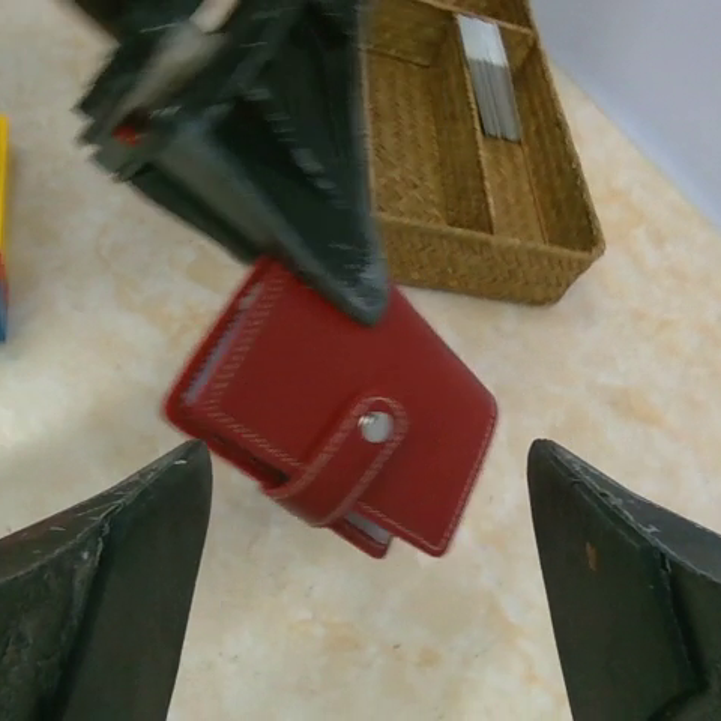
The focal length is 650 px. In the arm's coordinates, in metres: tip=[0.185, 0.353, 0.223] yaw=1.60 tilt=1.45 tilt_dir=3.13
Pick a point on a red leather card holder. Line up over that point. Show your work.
Red leather card holder: at (337, 404)
Spot straight below the gripper: (233, 629)
Error right in the image ≈ 0.002 m
Error up in the image ≈ 0.035 m
Image right, in the arm's axes = (cos(yaw), sin(yaw)) = (cos(1.60), sin(1.60)) = (-0.029, 1.000)
Image up, in the arm's axes = (-sin(yaw), cos(yaw)) = (-1.000, -0.029)
Move = error right · image right + error up · image up = 0.002 · (-0.029, 1.000) + 0.035 · (-1.000, -0.029) = (-0.035, 0.001) m
New position = tip + move = (0.185, 0.353) + (-0.035, 0.001) = (0.150, 0.354) m
Distance to move = √((-0.035)² + 0.001²) = 0.035 m
Lined up before the move (within 0.02 m)? 0.035 ≥ 0.02, so no
